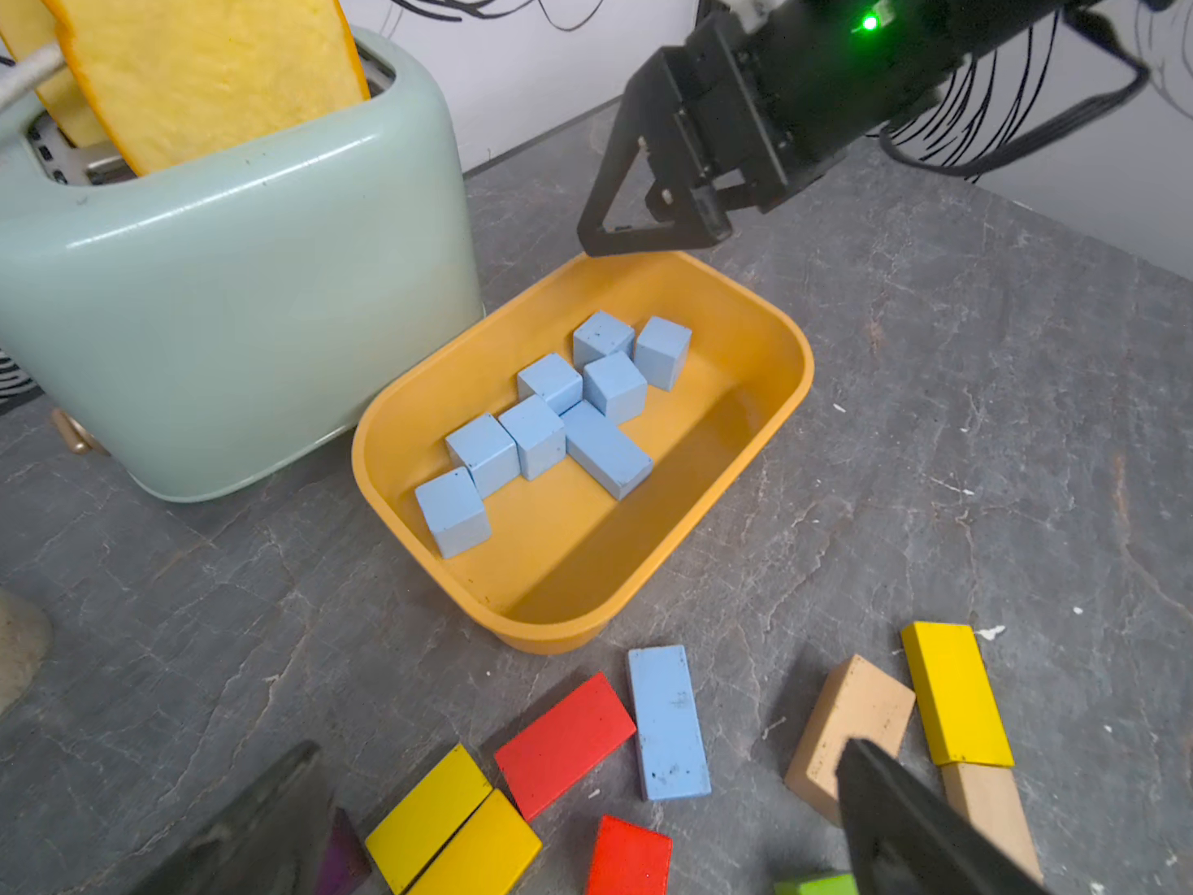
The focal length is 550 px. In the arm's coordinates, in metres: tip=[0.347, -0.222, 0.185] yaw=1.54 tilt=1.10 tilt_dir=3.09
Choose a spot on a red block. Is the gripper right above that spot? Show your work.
Red block: at (567, 741)
Where the gripper would land: (568, 820)
Gap right in the picture ~ -0.001 m
Gap up in the picture ~ 0.027 m
Picture right, in the arm's axes = (cos(yaw), sin(yaw)) = (cos(1.54), sin(1.54)) = (0.031, 1.000)
Picture up, in the arm's axes = (-sin(yaw), cos(yaw)) = (-1.000, 0.031)
Move = gap right * picture right + gap up * picture up = -0.001 * (0.031, 1.000) + 0.027 * (-1.000, 0.031) = (-0.027, 0.000) m
Goal = tip + move = (0.347, -0.222) + (-0.027, 0.000) = (0.320, -0.222) m
Distance to move = sqrt((-0.027)**2 + 0.000**2) = 0.027 m
Lined up (within 0.02 m)? 0.027 >= 0.02, so no
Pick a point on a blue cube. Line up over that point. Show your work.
Blue cube: at (530, 420)
Where the gripper would land: (568, 820)
Gap right in the picture ~ -0.026 m
Gap up in the picture ~ 0.182 m
Picture right, in the arm's axes = (cos(yaw), sin(yaw)) = (cos(1.54), sin(1.54)) = (0.031, 1.000)
Picture up, in the arm's axes = (-sin(yaw), cos(yaw)) = (-1.000, 0.031)
Move = gap right * picture right + gap up * picture up = -0.026 * (0.031, 1.000) + 0.182 * (-1.000, 0.031) = (-0.183, -0.020) m
Goal = tip + move = (0.347, -0.222) + (-0.183, -0.020) = (0.164, -0.242) m
Distance to move = sqrt((-0.183)**2 + (-0.020)**2) = 0.184 m
Lined up before moving (within 0.02 m)? 0.184 >= 0.02, so no
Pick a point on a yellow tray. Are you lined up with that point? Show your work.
Yellow tray: at (573, 552)
Where the gripper would land: (568, 820)
Gap right in the picture ~ 0.000 m
Gap up in the picture ~ 0.119 m
Picture right, in the arm's axes = (cos(yaw), sin(yaw)) = (cos(1.54), sin(1.54)) = (0.031, 1.000)
Picture up, in the arm's axes = (-sin(yaw), cos(yaw)) = (-1.000, 0.031)
Move = gap right * picture right + gap up * picture up = 0.000 * (0.031, 1.000) + 0.119 * (-1.000, 0.031) = (-0.119, 0.004) m
Goal = tip + move = (0.347, -0.222) + (-0.119, 0.004) = (0.228, -0.218) m
Distance to move = sqrt((-0.119)**2 + 0.004**2) = 0.119 m
Lined up (within 0.02 m)? 0.119 >= 0.02, so no
